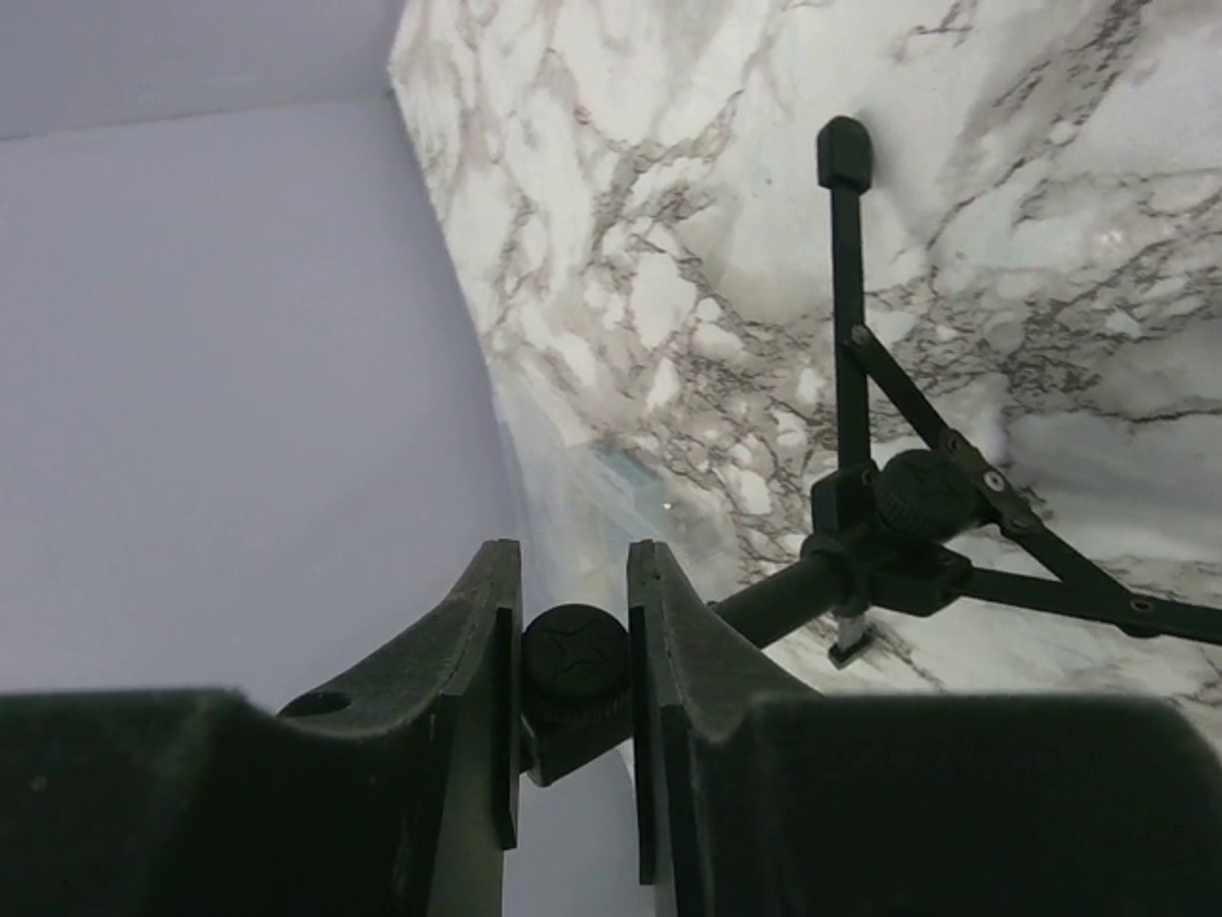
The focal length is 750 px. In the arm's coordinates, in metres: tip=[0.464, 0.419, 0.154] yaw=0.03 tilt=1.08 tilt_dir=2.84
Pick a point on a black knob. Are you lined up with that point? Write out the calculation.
Black knob: pixel (577, 660)
Where the gripper would land if it went straight down: (1021, 395)
Offset right in the image ≈ 0.019 m (measured in the arm's xy plane; from this camera angle, the point appears left of the landing spot)
Offset up in the image ≈ -0.005 m
Image right, in the arm's axes = (cos(yaw), sin(yaw)) = (cos(0.03), sin(0.03)) = (1.000, 0.030)
Image up, in the arm's axes = (-sin(yaw), cos(yaw)) = (-0.030, 1.000)
Move = offset right × image right + offset up × image up = 0.019 × (1.000, 0.030) + (-0.005) × (-0.030, 1.000) = (0.019, -0.004) m
New position = tip + move = (0.464, 0.419) + (0.019, -0.004) = (0.483, 0.415) m
Distance to move = √(0.019² + (-0.004)²) = 0.019 m
Lined up (within 0.02 m)? 0.019 < 0.02, so yes
